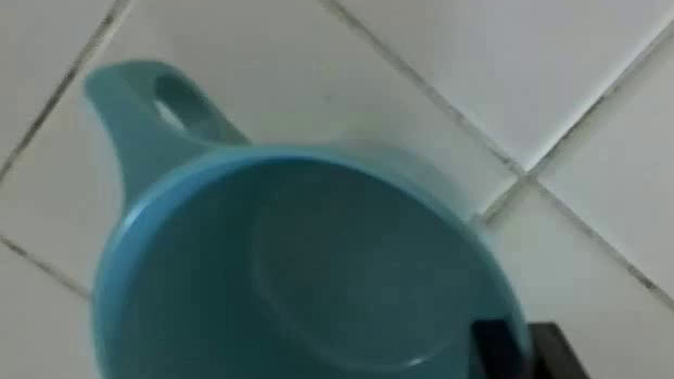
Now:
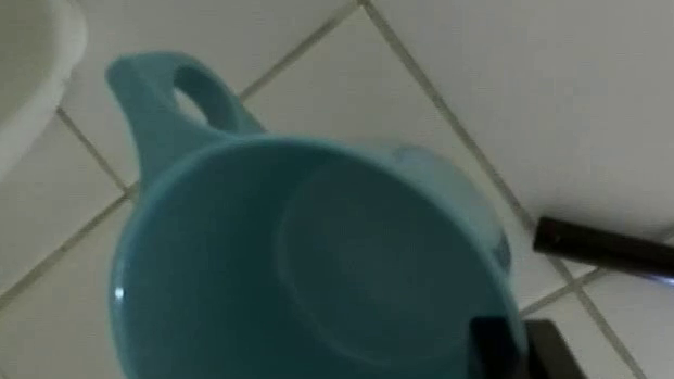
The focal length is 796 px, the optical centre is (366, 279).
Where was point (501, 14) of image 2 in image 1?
out of view
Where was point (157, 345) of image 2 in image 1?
moved
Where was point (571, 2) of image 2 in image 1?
out of view
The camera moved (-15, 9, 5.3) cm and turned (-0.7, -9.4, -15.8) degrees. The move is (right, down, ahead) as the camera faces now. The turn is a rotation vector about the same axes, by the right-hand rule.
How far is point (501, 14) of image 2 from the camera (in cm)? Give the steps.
In image 1: out of view, so can't triangulate
Estimated depth ≈ 22.6 cm
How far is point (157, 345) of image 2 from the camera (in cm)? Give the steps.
In image 1: it moved, so can't triangulate
Estimated depth ≈ 19.3 cm
